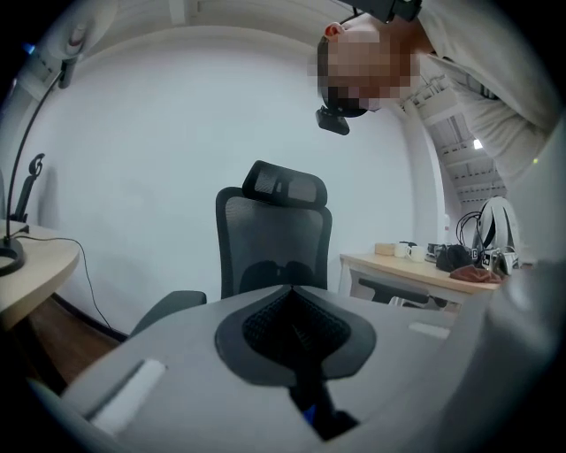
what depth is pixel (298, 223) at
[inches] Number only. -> 23.3
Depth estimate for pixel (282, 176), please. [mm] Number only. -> 525
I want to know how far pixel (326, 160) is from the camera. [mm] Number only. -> 730
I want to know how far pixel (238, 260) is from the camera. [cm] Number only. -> 50.5
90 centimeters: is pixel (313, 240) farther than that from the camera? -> no
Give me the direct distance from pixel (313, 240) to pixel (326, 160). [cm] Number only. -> 48.5
